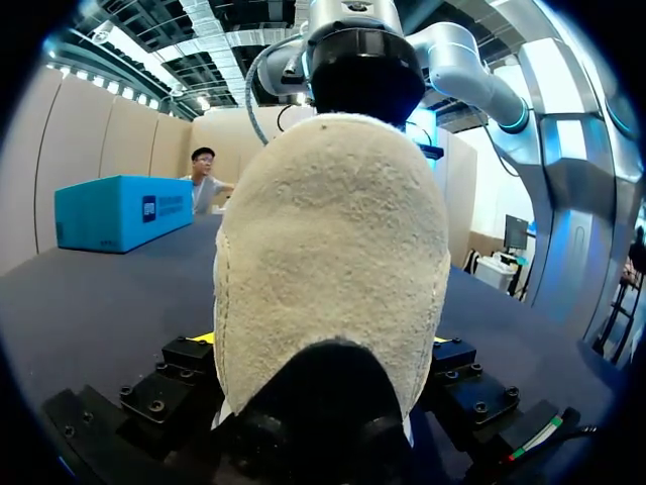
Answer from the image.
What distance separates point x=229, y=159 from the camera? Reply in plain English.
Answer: It's roughly 214.0 cm from the lens.
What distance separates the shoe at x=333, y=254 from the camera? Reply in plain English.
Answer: It's roughly 4.9 cm from the lens.
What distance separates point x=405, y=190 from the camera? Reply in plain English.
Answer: It's roughly 5.1 cm from the lens.
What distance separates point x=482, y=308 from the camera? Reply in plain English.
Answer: It's roughly 20.4 cm from the lens.
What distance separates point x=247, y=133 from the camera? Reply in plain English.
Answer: It's roughly 207.5 cm from the lens.
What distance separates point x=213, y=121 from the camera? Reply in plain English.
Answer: It's roughly 207.2 cm from the lens.
